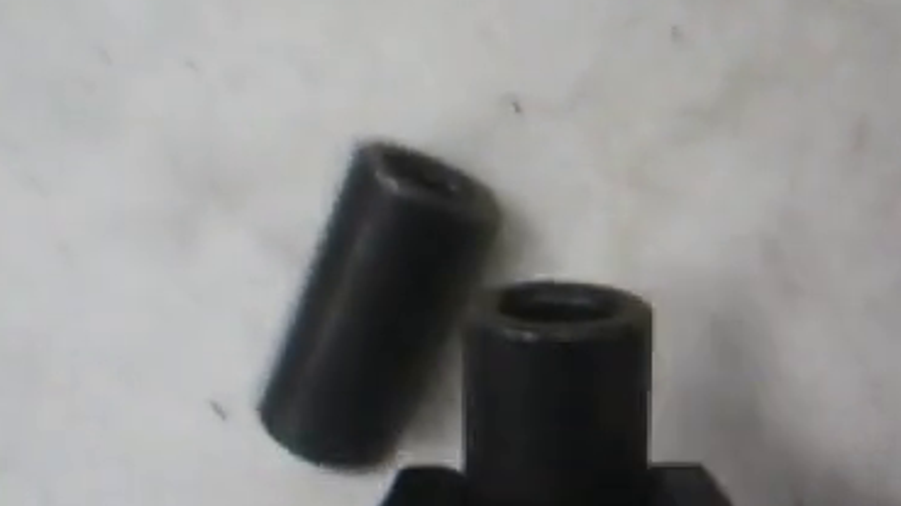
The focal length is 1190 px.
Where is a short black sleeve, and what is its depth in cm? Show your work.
Position in the image: (555, 470)
Endpoints: (465, 481), (648, 481)
Apparent size = 648 - 465 = 183 px
Real size ≈ 1.7 cm
Depth = focal length × real size / apparent size = 1190 × 1.7 / 183 = 11.1 cm
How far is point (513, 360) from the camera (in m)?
0.105
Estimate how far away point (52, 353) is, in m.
0.168
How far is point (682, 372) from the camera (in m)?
0.135
